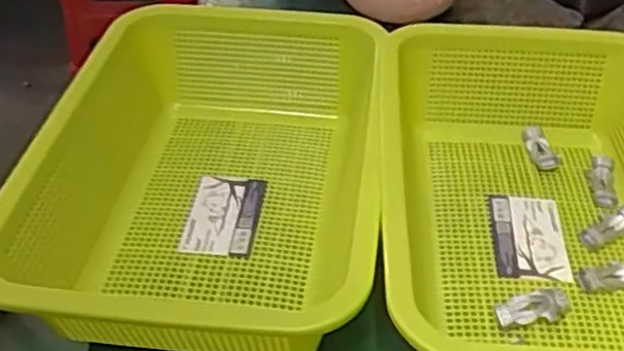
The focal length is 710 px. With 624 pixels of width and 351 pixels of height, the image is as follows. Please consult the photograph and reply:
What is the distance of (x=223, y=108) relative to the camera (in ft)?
1.739

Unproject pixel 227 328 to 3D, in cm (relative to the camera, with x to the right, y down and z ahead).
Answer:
(-3.7, 6.7, 31.5)

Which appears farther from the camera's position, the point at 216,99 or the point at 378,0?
the point at 378,0

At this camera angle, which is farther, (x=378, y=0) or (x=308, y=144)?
(x=378, y=0)

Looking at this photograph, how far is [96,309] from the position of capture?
319 millimetres

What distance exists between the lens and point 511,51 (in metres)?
0.481

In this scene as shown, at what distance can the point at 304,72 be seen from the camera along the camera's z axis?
514 mm

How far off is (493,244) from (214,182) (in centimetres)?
18.4

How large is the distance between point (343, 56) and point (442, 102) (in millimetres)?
77

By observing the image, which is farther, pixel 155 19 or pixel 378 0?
pixel 378 0

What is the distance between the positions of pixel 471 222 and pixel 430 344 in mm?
162

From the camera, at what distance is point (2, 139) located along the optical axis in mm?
1556

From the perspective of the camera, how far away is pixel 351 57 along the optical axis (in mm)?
498

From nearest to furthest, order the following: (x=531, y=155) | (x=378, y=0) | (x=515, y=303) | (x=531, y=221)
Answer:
1. (x=515, y=303)
2. (x=531, y=221)
3. (x=531, y=155)
4. (x=378, y=0)

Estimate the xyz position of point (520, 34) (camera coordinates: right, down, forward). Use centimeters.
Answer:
(14.1, -9.5, 47.6)

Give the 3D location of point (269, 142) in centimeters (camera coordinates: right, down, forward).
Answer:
(-3.0, -2.4, 51.1)

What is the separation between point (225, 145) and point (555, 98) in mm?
235

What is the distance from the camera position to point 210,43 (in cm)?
50.6

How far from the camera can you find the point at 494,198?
0.459 m

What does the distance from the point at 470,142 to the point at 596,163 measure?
8.6 centimetres

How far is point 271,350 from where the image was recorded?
370 mm

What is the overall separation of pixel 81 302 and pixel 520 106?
327 millimetres

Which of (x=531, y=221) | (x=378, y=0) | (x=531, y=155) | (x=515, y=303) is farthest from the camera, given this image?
(x=378, y=0)
